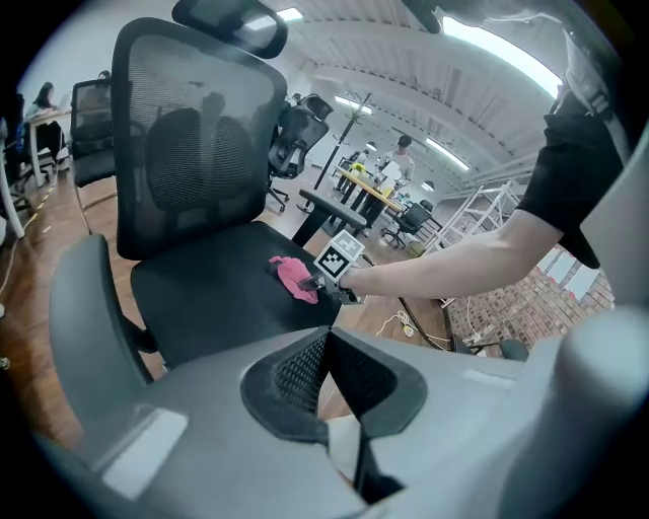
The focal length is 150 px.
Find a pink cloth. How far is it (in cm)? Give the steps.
Pixel: (291, 271)
Edge pixels: (285, 286), (308, 271)
Apparent size = sqrt((308 - 285)**2 + (286 - 271)**2) = 27 px
Real size ~ 7.5 cm
Depth = focal length * real size / apparent size = 150 * 7.5 / 27 = 41.7 cm
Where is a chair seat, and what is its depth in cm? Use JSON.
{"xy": [208, 296], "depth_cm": 28.2}
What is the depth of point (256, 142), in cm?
36.0
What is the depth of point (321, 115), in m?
1.069
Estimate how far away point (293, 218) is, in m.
1.782
